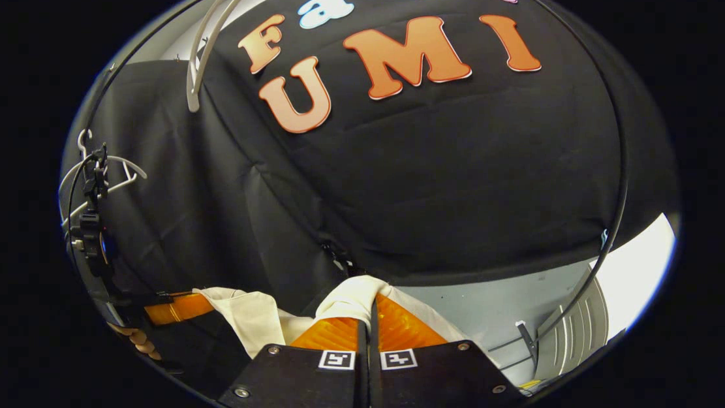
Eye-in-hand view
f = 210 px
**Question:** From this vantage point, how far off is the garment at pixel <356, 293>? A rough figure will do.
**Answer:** 13 cm

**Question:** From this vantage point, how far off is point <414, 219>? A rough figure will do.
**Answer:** 85 cm

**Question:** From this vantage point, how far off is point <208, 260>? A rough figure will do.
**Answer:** 61 cm

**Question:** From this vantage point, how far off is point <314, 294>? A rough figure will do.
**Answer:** 94 cm

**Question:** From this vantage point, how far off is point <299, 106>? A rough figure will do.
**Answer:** 70 cm

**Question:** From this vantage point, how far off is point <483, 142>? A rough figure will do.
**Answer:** 59 cm

